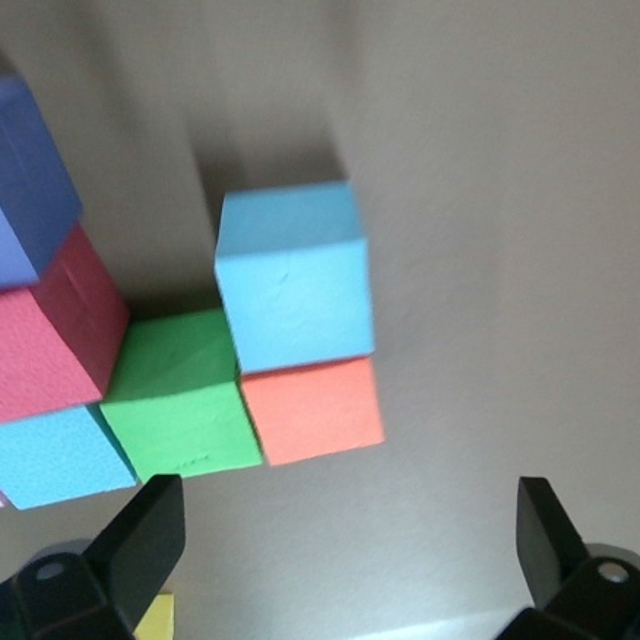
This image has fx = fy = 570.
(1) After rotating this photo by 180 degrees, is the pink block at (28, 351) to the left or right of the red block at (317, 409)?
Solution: right
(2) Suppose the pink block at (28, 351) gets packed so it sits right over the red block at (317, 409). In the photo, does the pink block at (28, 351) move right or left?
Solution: right
